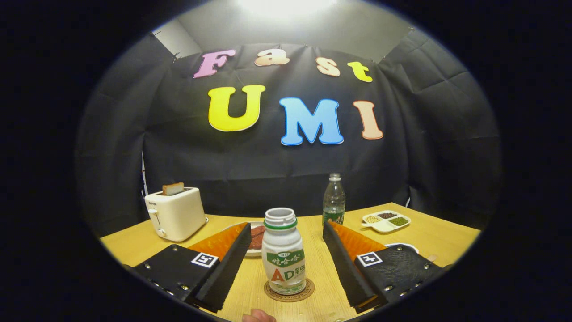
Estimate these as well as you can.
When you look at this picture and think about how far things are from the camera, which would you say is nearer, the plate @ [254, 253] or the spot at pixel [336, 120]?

The plate @ [254, 253].

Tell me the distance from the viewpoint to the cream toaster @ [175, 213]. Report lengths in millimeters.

285 millimeters.

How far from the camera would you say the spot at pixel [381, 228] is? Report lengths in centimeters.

36.3 centimeters.

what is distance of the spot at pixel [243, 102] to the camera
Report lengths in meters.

0.675 meters.

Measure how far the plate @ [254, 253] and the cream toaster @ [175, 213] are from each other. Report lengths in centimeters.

24.2 centimeters.

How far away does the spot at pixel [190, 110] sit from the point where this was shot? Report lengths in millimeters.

605 millimeters.

